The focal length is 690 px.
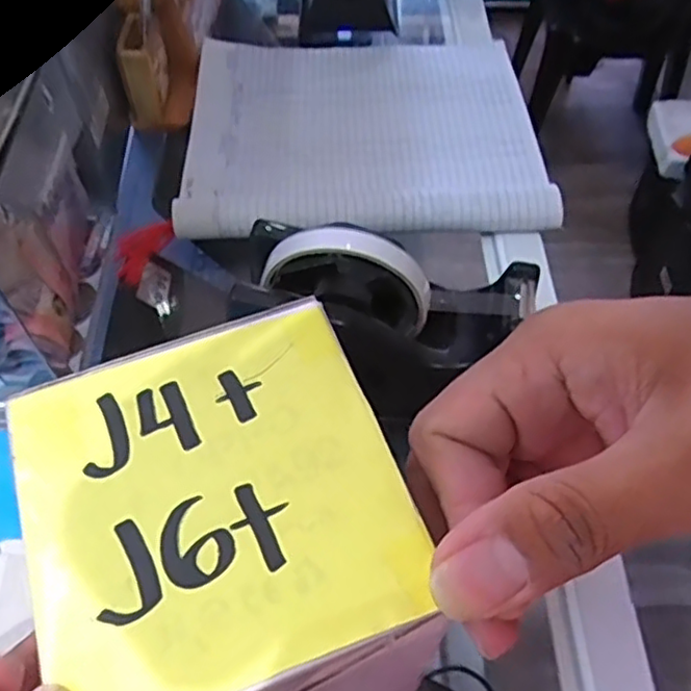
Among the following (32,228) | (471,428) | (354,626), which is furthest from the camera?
(32,228)

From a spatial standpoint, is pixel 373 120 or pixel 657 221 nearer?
pixel 373 120

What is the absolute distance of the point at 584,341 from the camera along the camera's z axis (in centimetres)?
17.1

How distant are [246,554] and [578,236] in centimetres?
180.8

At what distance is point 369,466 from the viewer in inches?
6.90

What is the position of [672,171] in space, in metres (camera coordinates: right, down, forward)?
(0.709, -0.377, 1.486)

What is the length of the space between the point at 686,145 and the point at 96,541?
152.5cm

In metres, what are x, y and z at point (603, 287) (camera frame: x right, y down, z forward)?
(0.691, -0.155, 1.843)

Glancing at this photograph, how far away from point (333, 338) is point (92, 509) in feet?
0.258

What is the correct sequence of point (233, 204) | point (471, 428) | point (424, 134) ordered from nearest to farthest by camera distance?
1. point (471, 428)
2. point (233, 204)
3. point (424, 134)

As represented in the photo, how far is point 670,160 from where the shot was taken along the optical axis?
148.1cm

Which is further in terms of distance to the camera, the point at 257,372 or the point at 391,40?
the point at 391,40

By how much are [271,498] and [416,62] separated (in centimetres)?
45.8

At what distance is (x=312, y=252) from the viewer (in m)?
0.311

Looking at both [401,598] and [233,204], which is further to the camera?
[233,204]

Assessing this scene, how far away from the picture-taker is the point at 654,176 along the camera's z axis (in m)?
1.592

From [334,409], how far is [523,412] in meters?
0.050

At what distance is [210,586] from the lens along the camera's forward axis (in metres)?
0.161

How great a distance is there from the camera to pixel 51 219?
351mm

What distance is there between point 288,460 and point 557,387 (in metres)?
0.071

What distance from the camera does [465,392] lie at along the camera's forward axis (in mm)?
181

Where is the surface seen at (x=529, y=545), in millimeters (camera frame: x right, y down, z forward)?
(42, 45, 155)

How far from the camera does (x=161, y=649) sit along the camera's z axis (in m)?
0.154
